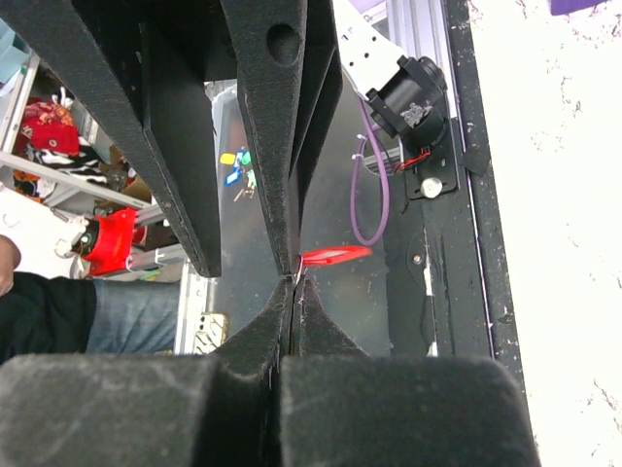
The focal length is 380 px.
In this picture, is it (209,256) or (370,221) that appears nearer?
(209,256)

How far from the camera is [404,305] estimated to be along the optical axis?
507 millimetres

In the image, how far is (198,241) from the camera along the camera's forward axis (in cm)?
13.0

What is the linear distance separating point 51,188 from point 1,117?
0.36m

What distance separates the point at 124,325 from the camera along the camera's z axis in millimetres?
996

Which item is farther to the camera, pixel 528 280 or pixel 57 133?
pixel 57 133

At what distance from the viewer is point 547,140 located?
45.5 cm

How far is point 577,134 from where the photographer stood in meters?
0.44

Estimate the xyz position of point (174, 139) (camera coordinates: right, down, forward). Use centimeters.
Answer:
(-4.3, -2.9, 11.6)

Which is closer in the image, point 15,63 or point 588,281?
point 588,281

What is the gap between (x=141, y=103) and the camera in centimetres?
10.2

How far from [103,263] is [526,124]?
0.92m

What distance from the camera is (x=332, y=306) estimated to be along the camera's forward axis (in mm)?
572

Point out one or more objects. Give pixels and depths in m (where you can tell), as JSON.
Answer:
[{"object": "red keyring", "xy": [335, 255]}, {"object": "keys", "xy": [296, 277], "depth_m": 0.139}]

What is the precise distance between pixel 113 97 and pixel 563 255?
460 millimetres

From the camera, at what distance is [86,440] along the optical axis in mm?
29

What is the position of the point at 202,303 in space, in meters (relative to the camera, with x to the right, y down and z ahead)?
(-0.218, 0.132, 0.749)

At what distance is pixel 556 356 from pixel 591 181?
0.20 m
